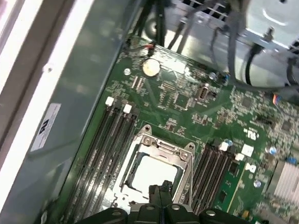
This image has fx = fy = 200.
depth of the round silver coin battery at column 151, row 65 (cm): 23.2
point column 245, row 162 vs point column 76, row 109 depth delta (cm): 4.3
the cpu at column 155, row 173 range from camera (cm): 22.6
